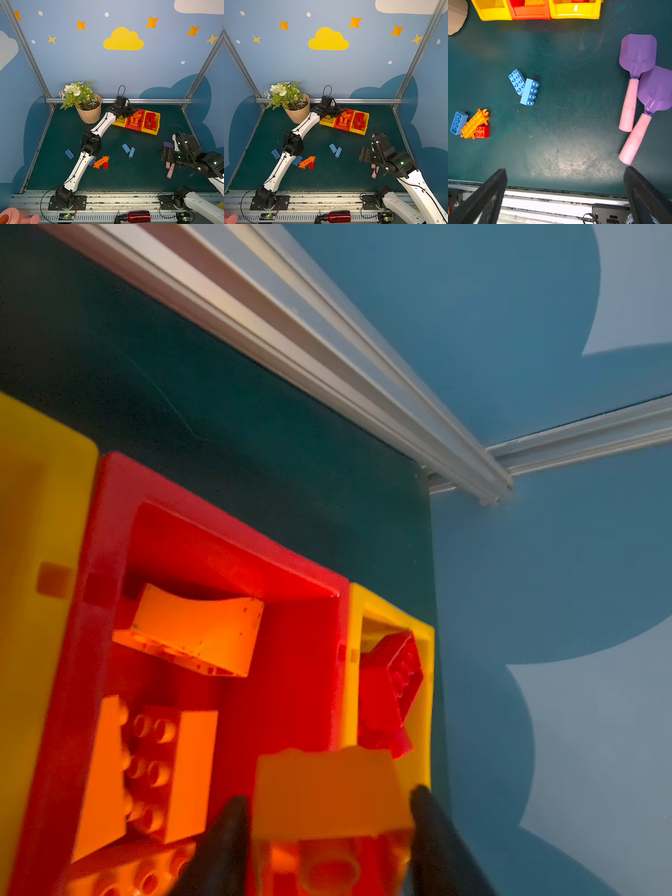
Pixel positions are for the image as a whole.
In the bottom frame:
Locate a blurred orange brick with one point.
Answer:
[330, 785]

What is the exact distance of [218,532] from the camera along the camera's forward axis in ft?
0.404

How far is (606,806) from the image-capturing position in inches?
17.96

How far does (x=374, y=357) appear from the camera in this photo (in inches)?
8.38

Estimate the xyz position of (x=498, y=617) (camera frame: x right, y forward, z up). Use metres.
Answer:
(0.228, 0.532, -0.080)

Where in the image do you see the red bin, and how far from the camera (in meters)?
(109,526), 0.093 meters

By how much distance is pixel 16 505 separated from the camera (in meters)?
0.092

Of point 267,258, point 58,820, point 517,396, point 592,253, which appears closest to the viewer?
point 58,820

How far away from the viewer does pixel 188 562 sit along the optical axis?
147 millimetres

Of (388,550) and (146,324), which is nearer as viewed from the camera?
(146,324)

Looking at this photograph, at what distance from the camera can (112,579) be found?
9.2 centimetres

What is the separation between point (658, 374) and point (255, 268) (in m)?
0.418

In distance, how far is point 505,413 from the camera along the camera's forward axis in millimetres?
412

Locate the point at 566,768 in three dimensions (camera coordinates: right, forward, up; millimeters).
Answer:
(300, 481, -255)

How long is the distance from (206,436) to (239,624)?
4.25 inches

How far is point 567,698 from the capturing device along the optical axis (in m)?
0.486

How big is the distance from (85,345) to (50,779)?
169 millimetres

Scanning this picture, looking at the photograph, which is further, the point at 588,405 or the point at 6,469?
the point at 588,405

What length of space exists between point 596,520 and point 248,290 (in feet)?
1.611
